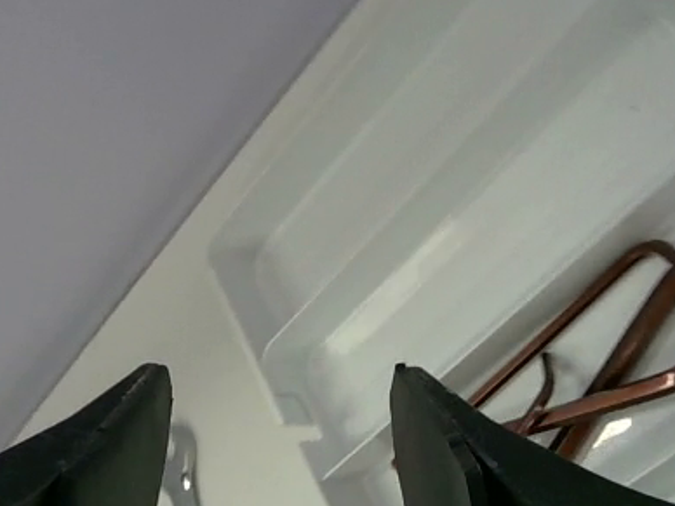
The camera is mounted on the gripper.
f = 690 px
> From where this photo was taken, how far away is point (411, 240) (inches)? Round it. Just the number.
15
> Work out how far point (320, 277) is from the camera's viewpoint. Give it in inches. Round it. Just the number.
17
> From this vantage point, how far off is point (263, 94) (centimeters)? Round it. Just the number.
49
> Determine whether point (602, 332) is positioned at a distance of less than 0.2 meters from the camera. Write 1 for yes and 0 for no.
0
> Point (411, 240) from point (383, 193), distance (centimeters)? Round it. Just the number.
4
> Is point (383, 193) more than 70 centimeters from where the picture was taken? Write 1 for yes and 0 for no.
0
